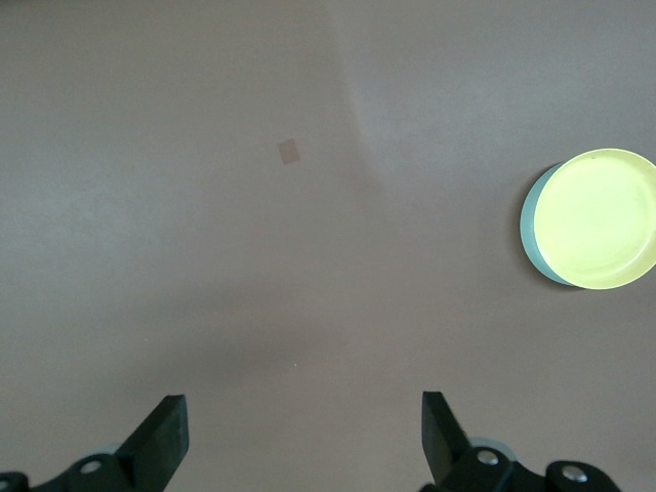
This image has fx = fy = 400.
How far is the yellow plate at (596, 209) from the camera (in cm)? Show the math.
True size ≈ 18.7 cm
Edges: (595, 151), (595, 288)
Size in pixels = 288 − 151 = 137 px
Depth = focal length × true size ÷ size in pixels = 400 × 18.7 ÷ 137 = 54.6 cm
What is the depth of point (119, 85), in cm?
53.3
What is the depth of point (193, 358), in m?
0.58
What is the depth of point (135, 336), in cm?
57.7
